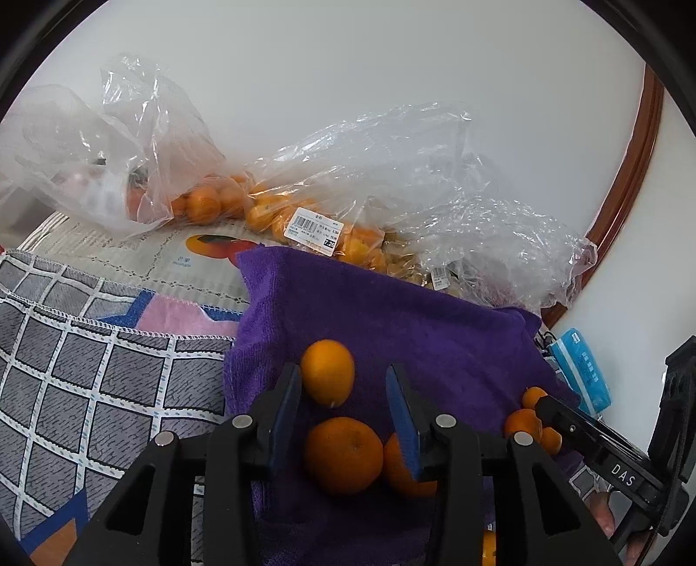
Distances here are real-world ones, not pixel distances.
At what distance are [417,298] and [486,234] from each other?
133mm

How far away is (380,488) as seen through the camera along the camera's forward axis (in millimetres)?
121

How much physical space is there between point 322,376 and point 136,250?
196 mm

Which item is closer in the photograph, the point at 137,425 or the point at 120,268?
the point at 137,425

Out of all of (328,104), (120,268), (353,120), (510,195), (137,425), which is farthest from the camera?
(510,195)

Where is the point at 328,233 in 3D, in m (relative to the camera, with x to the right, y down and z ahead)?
(-0.016, -0.072, 0.271)

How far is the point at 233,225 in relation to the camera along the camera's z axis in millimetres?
268

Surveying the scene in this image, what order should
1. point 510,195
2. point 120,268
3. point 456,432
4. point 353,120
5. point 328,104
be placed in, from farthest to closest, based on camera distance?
point 510,195
point 328,104
point 353,120
point 120,268
point 456,432

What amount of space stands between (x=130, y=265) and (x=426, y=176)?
1.078ft

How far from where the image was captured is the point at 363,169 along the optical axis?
0.890 ft

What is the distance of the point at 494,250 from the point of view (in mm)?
290

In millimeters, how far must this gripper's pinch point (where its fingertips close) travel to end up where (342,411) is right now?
40

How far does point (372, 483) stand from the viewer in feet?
0.401

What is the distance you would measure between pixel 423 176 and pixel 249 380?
29.7 centimetres

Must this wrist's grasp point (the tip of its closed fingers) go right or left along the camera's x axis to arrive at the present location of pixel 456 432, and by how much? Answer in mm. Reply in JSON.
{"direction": "right", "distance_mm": 34}

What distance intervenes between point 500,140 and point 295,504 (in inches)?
19.10

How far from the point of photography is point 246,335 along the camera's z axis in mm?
143

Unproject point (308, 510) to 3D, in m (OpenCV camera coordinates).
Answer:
(-0.015, 0.086, 0.086)

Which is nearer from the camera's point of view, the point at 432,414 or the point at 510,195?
the point at 432,414

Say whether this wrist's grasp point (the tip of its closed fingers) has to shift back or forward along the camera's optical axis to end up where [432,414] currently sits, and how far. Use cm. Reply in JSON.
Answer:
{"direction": "back", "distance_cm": 5.3}

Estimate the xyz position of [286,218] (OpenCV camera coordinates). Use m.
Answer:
(-0.060, -0.089, 0.269)

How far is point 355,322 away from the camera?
0.218m

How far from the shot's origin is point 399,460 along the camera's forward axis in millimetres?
116

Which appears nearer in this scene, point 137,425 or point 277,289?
point 137,425

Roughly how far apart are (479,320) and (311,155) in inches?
10.45

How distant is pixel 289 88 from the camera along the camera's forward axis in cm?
24.6

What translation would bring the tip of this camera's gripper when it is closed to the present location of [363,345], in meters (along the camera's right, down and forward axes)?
(0.016, -0.001, 0.077)
